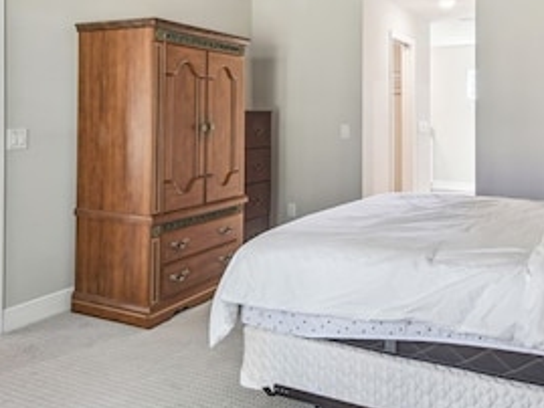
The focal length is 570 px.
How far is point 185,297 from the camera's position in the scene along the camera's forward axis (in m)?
3.84

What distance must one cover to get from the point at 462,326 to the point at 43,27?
3004 millimetres

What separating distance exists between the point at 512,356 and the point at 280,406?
108 cm

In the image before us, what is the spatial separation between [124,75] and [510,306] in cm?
262

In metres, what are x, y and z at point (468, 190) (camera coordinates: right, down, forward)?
(2.98, -0.23, 8.47)

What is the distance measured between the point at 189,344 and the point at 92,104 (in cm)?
163

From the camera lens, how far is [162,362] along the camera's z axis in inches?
122

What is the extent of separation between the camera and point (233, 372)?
2962 mm

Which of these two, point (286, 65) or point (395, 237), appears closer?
point (395, 237)

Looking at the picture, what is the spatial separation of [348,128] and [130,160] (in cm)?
231

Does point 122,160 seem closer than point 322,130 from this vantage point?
Yes

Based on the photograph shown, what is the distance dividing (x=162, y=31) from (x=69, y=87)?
79cm

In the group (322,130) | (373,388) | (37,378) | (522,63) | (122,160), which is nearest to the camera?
(373,388)

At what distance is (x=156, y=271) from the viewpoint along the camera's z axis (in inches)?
141

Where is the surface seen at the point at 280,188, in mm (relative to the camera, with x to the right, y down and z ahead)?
(93, -176, 5593)

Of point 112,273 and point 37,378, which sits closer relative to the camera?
point 37,378

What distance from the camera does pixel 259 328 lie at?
2396mm

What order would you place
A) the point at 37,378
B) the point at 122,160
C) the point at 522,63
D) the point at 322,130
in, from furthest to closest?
the point at 322,130 → the point at 522,63 → the point at 122,160 → the point at 37,378

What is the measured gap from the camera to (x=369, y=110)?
17.1 feet

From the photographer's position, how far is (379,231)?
2.44 meters

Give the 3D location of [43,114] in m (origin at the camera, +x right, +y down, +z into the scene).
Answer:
(-1.43, -0.58, 3.61)

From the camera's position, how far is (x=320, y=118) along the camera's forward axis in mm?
5300

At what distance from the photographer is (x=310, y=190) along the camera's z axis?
5422 mm
